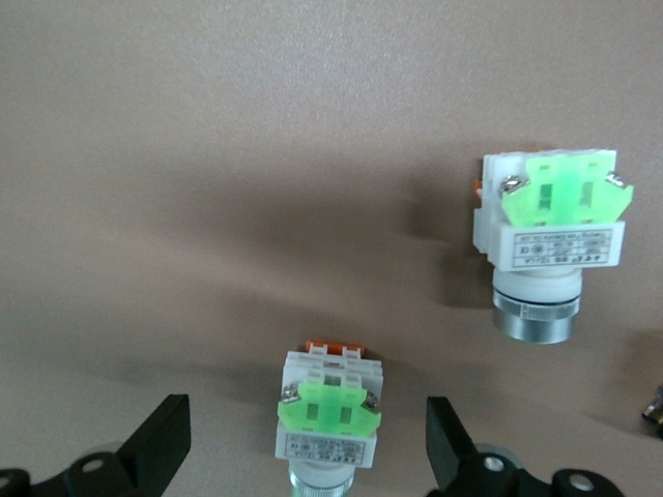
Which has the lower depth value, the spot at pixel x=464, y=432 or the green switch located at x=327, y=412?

spot at pixel x=464, y=432

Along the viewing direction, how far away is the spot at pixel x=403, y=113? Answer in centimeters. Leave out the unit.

13.5

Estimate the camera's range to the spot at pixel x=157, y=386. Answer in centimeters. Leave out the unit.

17.2

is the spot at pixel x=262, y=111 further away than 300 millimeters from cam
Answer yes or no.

no

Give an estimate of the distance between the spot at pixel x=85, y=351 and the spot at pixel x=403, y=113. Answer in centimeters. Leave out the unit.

15.9

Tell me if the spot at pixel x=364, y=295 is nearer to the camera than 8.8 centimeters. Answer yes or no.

no

